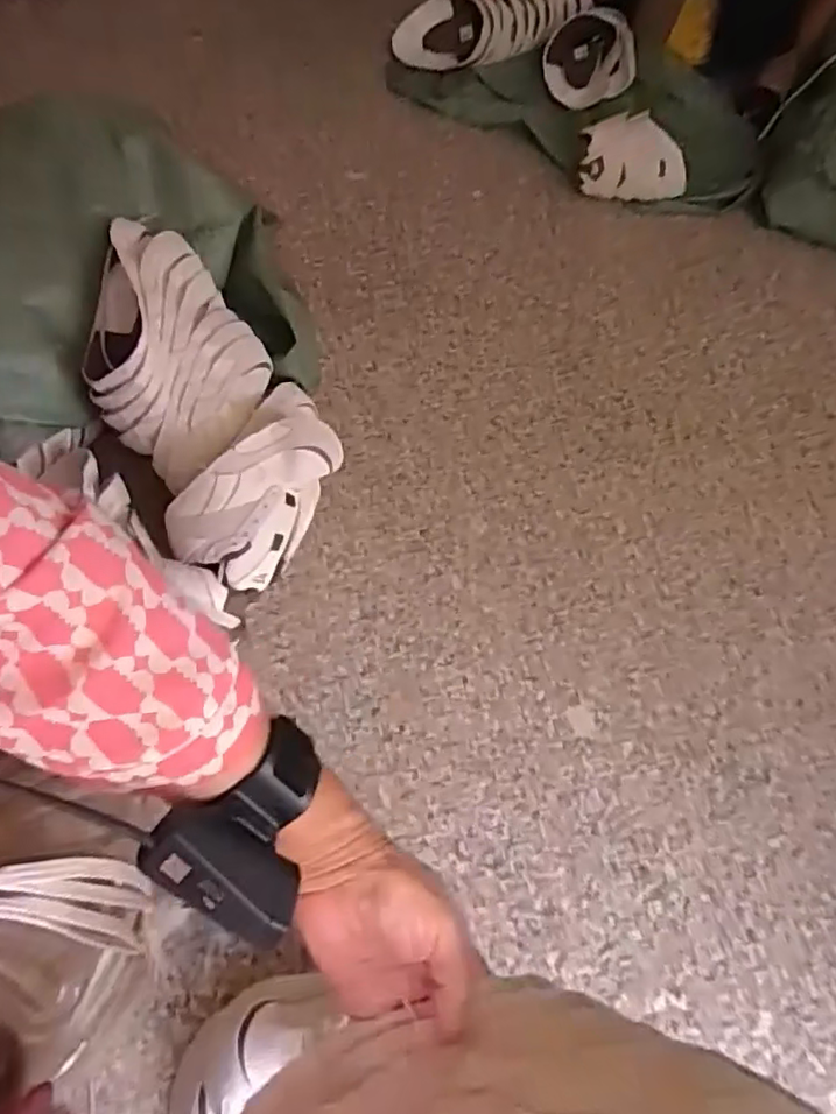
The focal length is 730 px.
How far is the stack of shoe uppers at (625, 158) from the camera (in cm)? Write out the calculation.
Opposite edges: (577, 170), (687, 170)
True size: about 19.8 cm
Size in pixels = 687 - 577 = 110 px
Distance from the camera = focal length * true size / size in pixels = 730 * 19.8 / 110 = 131.4 cm
